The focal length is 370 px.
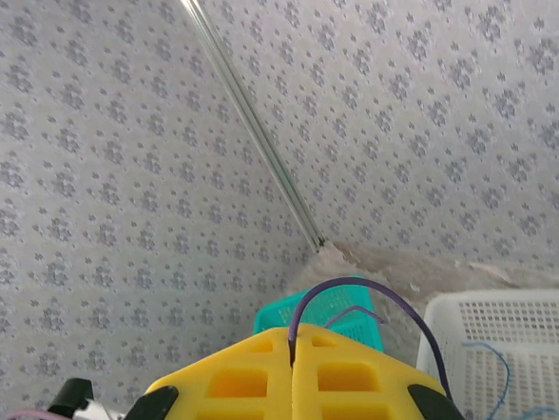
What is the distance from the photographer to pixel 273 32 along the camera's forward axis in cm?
79.0

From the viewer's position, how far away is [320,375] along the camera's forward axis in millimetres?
71

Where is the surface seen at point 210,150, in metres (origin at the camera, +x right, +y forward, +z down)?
(-0.173, 0.936, -0.151)

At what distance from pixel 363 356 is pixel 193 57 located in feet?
3.076

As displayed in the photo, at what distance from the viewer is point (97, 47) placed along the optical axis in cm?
75.1

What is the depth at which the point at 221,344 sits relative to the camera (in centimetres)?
98.0

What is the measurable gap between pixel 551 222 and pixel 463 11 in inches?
16.17

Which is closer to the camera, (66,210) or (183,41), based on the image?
(66,210)

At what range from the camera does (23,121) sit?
0.676 meters

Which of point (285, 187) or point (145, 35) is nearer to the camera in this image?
point (145, 35)

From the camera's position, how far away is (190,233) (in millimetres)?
910

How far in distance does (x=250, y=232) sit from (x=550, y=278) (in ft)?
2.271

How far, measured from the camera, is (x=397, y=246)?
97.9 centimetres

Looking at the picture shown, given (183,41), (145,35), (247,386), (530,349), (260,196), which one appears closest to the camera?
(247,386)

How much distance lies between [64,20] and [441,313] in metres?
0.888

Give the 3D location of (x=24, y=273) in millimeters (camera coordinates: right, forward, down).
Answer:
(-469, 688, 117)

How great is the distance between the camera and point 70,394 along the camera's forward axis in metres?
0.371

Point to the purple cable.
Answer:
[362,282]
